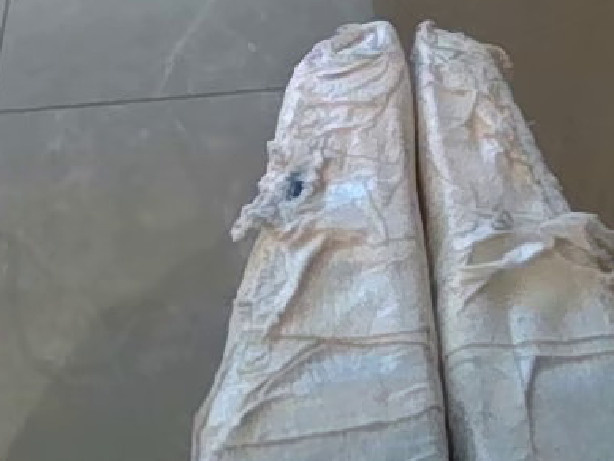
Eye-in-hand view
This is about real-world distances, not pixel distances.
How far is point <90, 154> located from point <94, 89>? -> Roughly 0.084 metres
Please determine how far apart point <179, 113> and point <206, 265> are. -> Roughly 0.178 metres
how far between point <162, 73> and point <564, 116> -> Roughly 0.720 metres
Given 0.2 metres, is point <564, 116> nearer the camera than that? Reply YES or NO. -> NO
Where along the depth axis is point <90, 154>, counting from the camera? -> Roughly 0.974 metres
